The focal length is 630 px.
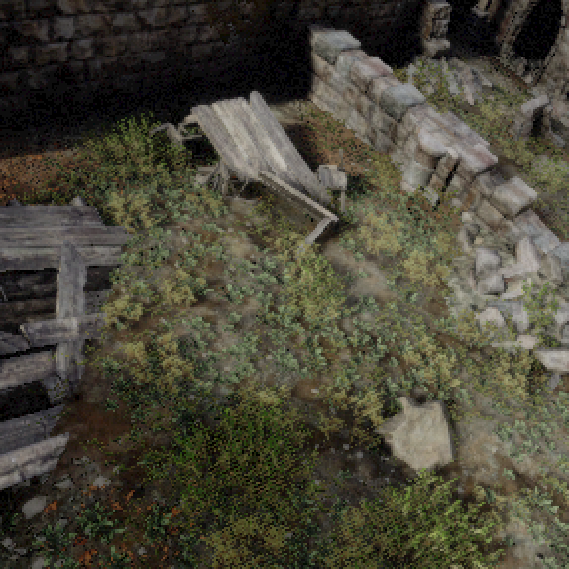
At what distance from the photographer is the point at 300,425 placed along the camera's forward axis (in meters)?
9.26

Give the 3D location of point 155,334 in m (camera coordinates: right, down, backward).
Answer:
(-1.81, 0.73, -10.01)

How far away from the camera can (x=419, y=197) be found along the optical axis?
13790 millimetres

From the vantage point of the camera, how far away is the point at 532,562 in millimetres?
8240

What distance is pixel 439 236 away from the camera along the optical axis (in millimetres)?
12715

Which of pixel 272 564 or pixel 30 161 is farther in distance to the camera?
pixel 30 161

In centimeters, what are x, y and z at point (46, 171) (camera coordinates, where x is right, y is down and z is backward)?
(-406, -203, -1219)

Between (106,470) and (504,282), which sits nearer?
(106,470)

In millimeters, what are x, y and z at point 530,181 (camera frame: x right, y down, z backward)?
(6327, -2645, -15300)

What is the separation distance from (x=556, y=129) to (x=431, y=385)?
465 inches

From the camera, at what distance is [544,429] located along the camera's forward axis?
9.81 m

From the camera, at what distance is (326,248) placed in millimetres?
12072

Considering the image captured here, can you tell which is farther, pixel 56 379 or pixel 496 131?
pixel 496 131

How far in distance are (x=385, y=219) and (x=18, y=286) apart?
6755mm

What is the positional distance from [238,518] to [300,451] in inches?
53.4

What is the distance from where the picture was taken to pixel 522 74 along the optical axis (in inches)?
877

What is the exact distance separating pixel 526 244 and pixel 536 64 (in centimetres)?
1451

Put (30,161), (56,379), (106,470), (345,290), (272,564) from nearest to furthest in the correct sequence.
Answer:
(272,564) < (106,470) < (56,379) < (345,290) < (30,161)

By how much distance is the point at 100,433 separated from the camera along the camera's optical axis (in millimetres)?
8740

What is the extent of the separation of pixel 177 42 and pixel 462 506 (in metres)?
10.8

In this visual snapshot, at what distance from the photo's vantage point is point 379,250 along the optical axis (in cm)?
1232

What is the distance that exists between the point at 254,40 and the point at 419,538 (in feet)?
38.4

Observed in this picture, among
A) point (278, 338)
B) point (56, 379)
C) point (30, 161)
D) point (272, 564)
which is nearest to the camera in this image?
point (272, 564)
